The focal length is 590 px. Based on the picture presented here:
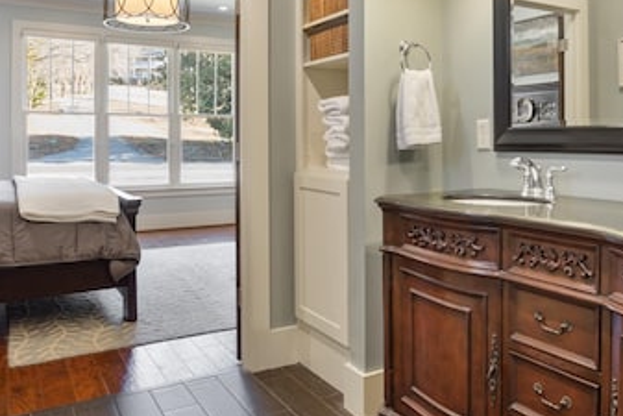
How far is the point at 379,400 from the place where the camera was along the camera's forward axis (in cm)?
260

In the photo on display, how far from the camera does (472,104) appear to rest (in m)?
2.43

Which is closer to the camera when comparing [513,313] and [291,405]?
[513,313]

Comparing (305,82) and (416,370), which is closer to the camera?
(416,370)

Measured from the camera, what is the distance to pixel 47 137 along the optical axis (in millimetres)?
7296

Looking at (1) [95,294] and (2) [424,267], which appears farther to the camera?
(1) [95,294]

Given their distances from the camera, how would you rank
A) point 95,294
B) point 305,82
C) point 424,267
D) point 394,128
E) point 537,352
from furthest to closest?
point 95,294 → point 305,82 → point 394,128 → point 424,267 → point 537,352

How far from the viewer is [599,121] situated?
73.7 inches

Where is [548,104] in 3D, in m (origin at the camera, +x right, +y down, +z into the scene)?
(0.89, -0.38, 2.06)

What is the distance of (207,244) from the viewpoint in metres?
6.62

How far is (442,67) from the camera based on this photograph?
2547 mm

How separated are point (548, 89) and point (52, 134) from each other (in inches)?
257

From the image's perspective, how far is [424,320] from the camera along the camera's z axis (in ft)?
6.43

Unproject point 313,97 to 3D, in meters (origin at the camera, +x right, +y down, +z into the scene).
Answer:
(0.02, -0.59, 3.11)

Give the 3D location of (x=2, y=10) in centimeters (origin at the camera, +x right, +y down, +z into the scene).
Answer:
(-340, -224, 692)

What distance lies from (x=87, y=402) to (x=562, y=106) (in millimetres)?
2407

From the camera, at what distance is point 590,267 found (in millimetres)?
1350

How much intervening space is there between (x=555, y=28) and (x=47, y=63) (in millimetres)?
6623

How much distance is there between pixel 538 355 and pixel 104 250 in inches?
119

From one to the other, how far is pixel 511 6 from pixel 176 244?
516 cm

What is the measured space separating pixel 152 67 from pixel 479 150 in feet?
20.0

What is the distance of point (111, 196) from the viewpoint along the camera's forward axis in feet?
13.3

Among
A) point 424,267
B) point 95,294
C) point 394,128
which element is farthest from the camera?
point 95,294
